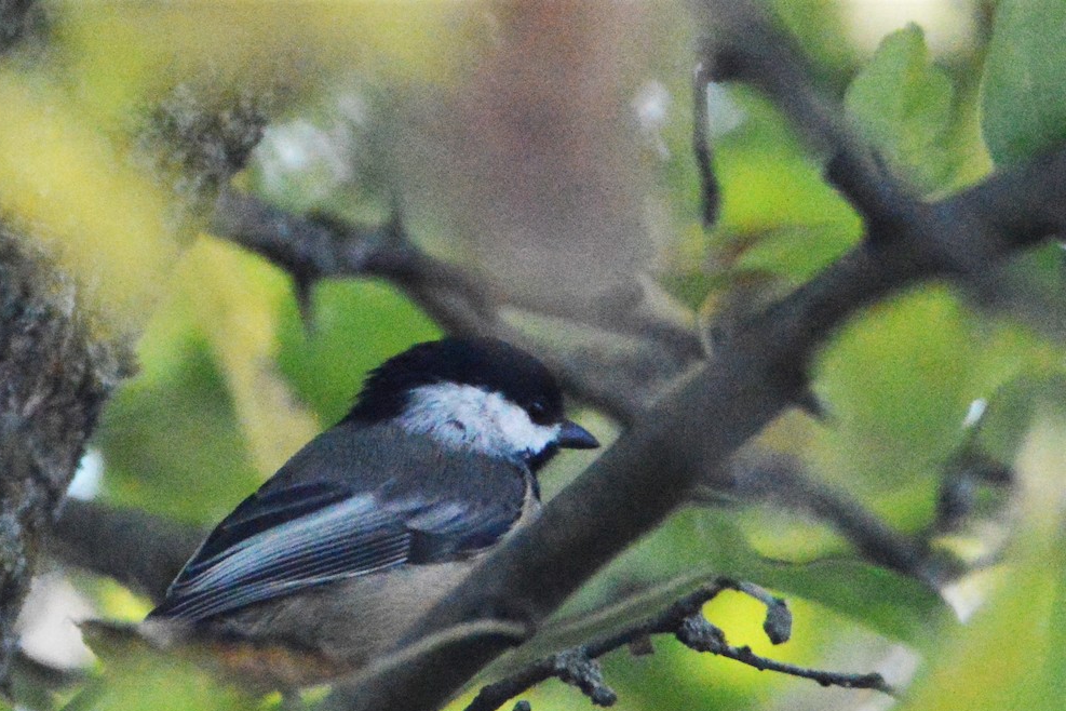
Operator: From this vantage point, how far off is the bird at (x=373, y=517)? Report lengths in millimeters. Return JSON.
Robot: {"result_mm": 487}
